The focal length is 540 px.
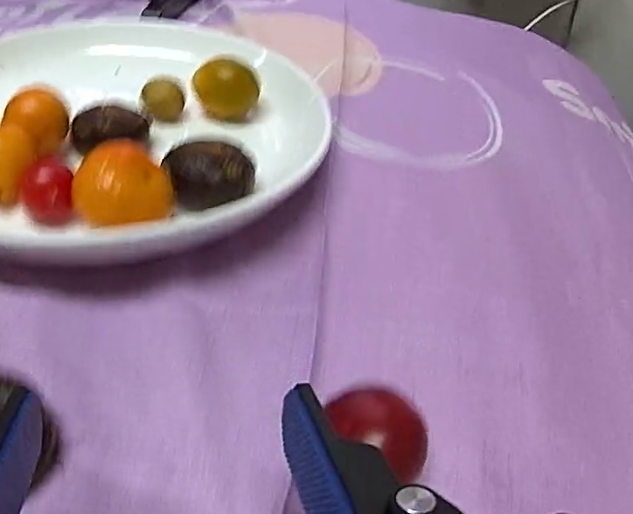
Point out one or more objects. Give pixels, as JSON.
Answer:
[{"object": "loose red tomato", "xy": [379, 430]}]

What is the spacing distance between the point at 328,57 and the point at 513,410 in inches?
11.72

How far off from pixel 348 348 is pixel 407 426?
0.201 ft

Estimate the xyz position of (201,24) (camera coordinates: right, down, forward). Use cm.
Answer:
(-9.5, -21.1, 45.0)

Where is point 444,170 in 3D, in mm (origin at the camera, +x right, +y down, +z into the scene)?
(78, -50, 313)

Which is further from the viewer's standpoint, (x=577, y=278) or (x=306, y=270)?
(x=577, y=278)

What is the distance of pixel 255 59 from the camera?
34.3 cm

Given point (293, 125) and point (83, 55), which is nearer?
point (293, 125)

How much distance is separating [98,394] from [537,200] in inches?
10.35

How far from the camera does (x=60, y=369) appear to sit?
0.177m

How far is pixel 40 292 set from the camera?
0.199 meters

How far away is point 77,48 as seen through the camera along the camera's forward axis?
1.125 ft

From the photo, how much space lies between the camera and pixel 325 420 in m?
0.105

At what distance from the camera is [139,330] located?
19.8 cm

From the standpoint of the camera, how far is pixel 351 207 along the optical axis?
27.5 cm

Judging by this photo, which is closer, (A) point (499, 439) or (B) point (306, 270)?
(A) point (499, 439)

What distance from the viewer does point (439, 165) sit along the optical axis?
31.5 cm

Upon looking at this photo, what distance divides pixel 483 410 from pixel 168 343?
125 mm
